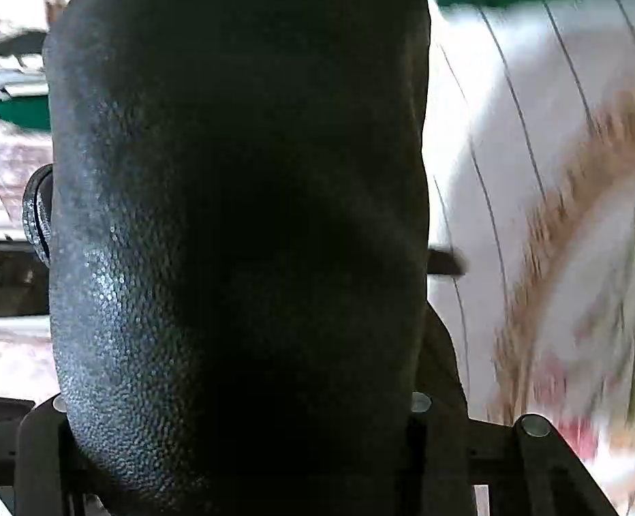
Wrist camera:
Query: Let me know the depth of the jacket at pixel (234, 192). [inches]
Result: About 2.7 in.
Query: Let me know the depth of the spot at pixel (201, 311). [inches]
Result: About 2.7 in.
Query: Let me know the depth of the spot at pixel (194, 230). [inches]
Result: About 2.7 in.
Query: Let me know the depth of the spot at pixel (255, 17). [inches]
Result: About 2.8 in.
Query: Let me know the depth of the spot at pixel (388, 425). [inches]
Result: About 3.2 in.
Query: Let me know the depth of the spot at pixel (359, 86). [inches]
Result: About 3.1 in.
